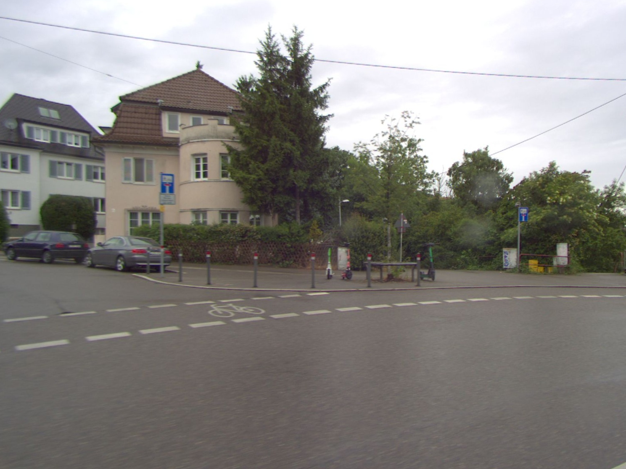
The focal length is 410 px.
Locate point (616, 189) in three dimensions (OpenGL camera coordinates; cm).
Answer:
(2864, 414, -3691)

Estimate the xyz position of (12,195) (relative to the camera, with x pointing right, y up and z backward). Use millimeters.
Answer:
(-24188, 2977, -35822)

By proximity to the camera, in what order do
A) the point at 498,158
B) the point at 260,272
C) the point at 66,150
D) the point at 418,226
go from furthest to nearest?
1. the point at 66,150
2. the point at 498,158
3. the point at 418,226
4. the point at 260,272

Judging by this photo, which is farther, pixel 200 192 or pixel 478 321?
pixel 200 192

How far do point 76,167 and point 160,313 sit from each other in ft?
124

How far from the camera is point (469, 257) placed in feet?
78.7

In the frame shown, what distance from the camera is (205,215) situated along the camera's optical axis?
24.0 m

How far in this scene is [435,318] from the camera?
7089mm

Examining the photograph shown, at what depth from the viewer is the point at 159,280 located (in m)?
12.5

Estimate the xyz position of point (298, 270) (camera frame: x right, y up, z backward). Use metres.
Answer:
(-0.59, -1.48, -17.88)

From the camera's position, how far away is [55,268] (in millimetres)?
15059

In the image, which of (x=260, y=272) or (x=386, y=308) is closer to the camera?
(x=386, y=308)

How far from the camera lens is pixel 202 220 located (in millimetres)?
23893

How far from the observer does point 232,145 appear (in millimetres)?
22403

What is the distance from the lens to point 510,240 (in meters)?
22.3

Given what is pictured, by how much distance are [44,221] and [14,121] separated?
9060mm

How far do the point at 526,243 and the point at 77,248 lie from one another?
2192 centimetres

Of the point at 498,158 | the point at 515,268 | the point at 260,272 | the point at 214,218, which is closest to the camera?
the point at 260,272

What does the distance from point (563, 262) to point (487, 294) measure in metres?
11.1

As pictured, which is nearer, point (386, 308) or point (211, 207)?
point (386, 308)

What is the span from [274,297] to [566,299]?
22.2ft

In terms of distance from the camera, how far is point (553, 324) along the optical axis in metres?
6.70

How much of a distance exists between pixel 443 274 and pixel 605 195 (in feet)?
92.8
